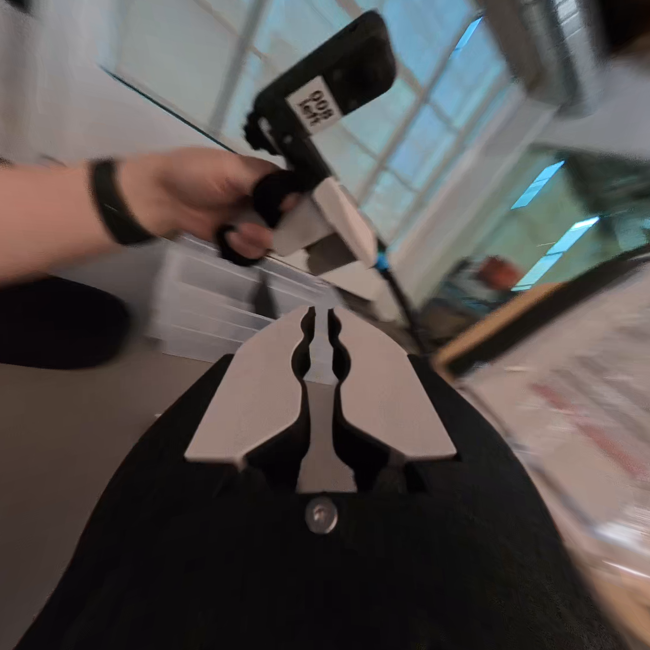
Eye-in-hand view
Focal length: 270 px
Between the surface at (x=161, y=12) and the surface at (x=583, y=3), how far is it in m?
2.83m

In this photo, does the surface at (x=562, y=272) lie less than 2m from the point the shot was taken from?
no

In terms of distance from the camera, does the surface at (x=600, y=39) exceed the surface at (x=263, y=230)?
yes

